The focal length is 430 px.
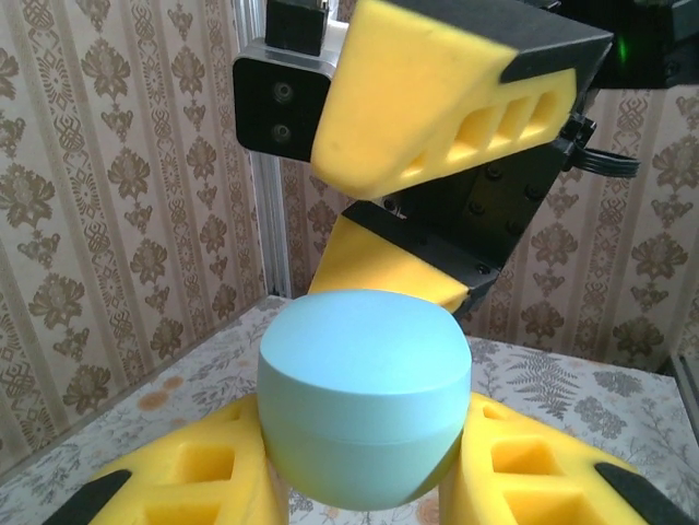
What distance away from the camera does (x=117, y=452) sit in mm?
507

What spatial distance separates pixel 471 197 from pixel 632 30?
0.108m

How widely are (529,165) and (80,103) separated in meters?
0.584

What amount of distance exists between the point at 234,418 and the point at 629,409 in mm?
625

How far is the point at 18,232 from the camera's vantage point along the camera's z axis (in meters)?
0.487

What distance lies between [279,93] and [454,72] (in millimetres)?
109

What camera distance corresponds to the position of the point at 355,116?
8.0 cm

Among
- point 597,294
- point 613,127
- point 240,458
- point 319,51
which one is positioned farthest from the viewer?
point 597,294

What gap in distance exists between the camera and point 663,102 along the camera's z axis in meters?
0.551

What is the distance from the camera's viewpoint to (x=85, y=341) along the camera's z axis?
579 mm

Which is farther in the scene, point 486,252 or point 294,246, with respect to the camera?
point 294,246

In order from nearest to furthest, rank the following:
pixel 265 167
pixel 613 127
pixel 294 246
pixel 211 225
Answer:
pixel 613 127 → pixel 211 225 → pixel 265 167 → pixel 294 246

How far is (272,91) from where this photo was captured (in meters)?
0.168

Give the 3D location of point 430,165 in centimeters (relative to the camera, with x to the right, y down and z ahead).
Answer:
(1.5, -1.9, 8.4)

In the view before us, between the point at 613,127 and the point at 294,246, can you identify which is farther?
the point at 294,246

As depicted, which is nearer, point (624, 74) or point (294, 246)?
point (624, 74)

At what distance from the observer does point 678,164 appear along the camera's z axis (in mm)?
565

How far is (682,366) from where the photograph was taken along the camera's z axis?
0.622 metres

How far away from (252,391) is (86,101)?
440mm

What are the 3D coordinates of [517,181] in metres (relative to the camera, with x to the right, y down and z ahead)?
(0.055, -0.028, 0.142)

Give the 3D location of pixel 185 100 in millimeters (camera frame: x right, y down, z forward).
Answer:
(-267, -258, 670)

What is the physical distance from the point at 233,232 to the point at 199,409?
35.4cm

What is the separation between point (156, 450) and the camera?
65mm
